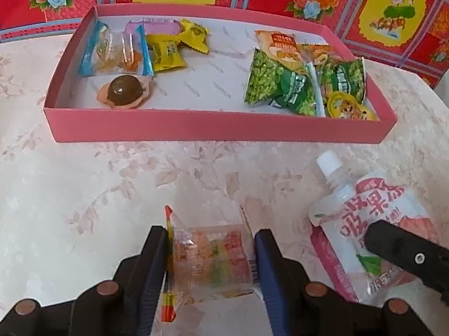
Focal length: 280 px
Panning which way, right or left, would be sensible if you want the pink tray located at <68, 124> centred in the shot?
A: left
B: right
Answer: A
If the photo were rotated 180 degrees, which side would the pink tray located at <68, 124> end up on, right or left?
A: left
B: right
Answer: B
